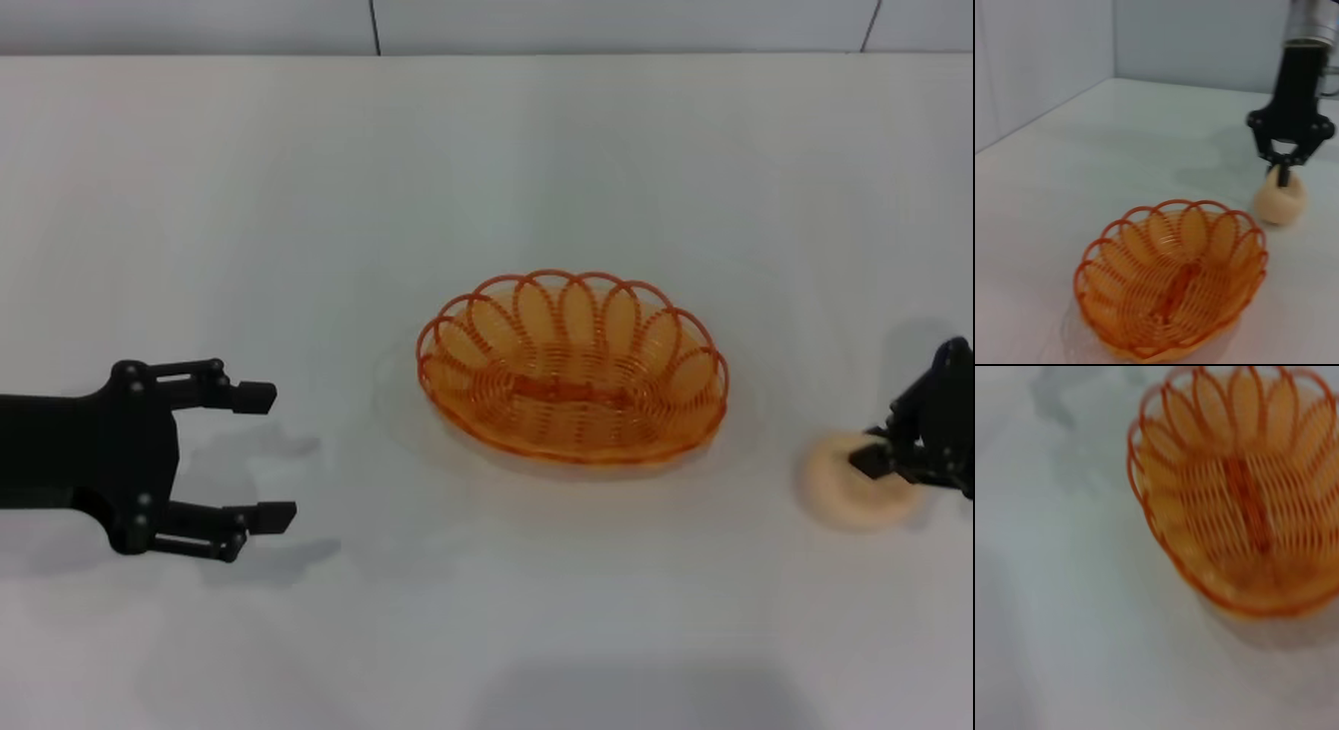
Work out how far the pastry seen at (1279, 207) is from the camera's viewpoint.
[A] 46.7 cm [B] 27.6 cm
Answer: A
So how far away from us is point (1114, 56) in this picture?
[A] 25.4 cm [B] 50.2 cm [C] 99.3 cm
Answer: C
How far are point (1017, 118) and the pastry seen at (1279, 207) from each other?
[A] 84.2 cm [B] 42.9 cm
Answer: B
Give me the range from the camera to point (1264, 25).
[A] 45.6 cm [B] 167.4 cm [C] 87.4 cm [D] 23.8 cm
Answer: C
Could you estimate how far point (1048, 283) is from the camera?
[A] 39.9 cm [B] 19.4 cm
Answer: A
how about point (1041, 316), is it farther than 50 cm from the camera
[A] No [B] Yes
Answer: A
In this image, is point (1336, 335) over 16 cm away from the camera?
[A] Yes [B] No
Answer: A
